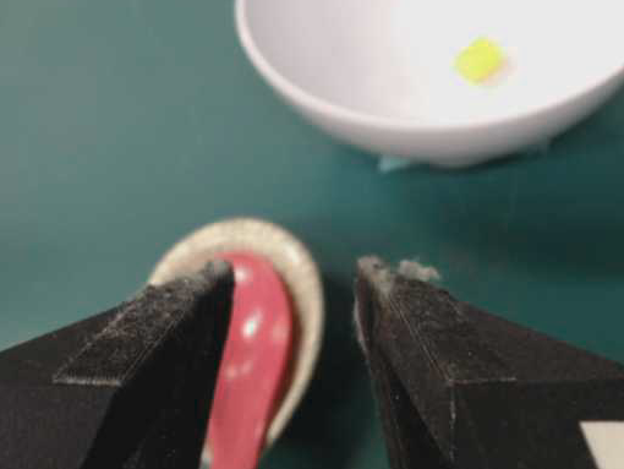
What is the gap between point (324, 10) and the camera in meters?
0.318

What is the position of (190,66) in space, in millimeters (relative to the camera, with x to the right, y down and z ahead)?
(-56, -78, 370)

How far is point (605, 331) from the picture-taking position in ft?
0.854

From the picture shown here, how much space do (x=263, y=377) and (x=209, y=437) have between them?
0.99 inches

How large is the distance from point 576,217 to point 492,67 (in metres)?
0.067

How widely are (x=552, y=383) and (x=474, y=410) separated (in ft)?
0.036

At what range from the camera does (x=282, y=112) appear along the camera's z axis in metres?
0.344

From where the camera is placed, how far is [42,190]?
0.338m

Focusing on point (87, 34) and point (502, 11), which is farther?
point (87, 34)

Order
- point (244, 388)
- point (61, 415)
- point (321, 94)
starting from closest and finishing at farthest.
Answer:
point (61, 415)
point (244, 388)
point (321, 94)

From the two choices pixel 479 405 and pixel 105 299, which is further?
pixel 105 299

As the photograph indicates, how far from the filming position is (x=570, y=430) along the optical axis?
8.0 cm

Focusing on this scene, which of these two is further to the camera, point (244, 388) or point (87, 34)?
point (87, 34)

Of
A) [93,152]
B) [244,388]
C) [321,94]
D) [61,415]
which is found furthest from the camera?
[93,152]

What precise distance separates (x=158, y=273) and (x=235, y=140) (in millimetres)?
89

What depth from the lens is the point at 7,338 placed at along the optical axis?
0.296 meters

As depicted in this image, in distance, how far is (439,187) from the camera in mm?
306

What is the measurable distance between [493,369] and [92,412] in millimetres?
46

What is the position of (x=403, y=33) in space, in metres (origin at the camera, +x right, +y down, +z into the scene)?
(0.038, -0.083, 0.331)

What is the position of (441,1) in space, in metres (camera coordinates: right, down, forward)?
(0.054, -0.097, 0.335)

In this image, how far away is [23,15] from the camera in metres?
0.414

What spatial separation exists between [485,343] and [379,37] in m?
0.245

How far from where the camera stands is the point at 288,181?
320mm
